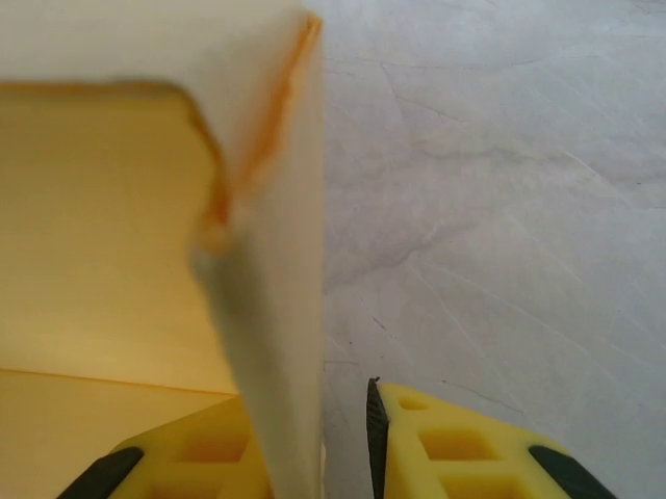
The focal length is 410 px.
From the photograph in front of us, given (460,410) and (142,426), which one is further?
(142,426)

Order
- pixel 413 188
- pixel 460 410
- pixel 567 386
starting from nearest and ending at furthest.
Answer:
1. pixel 460 410
2. pixel 567 386
3. pixel 413 188

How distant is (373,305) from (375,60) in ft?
0.326

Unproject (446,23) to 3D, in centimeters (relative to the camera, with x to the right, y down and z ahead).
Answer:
(4.9, -9.4, 16.7)

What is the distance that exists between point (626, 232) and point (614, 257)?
10 mm

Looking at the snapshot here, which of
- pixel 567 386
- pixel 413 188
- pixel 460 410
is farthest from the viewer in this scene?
pixel 413 188

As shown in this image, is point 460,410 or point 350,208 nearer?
point 460,410

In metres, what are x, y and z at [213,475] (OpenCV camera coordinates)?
(-0.016, 0.032, 0.057)

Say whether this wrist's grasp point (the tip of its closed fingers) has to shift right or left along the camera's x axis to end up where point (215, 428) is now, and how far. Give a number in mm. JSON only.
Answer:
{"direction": "left", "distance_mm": 21}

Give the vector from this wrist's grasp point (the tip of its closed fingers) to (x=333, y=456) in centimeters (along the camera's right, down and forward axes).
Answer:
(0.0, 2.3, 2.1)

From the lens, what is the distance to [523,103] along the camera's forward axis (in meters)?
0.152

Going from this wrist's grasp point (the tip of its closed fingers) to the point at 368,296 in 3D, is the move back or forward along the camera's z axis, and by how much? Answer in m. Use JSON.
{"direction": "forward", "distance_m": 0.037}

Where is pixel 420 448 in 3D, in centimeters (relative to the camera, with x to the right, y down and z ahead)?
(1.4, 3.0, 6.2)

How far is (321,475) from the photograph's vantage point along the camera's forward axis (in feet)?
0.367

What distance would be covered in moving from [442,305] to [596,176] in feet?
0.237

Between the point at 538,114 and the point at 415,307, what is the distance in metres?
0.087

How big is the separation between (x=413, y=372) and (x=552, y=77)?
12.4 centimetres

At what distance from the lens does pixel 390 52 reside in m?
0.164

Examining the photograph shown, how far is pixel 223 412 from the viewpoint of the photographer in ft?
0.245

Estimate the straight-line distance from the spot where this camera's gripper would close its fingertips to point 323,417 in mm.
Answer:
28

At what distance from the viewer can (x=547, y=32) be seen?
6.41 inches

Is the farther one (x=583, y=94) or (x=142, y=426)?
(x=583, y=94)

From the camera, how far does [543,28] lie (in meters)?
0.164

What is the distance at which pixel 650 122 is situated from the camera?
0.146m

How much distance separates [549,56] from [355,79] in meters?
0.077

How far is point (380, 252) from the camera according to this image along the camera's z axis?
13.4cm

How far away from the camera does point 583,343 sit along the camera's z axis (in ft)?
0.396
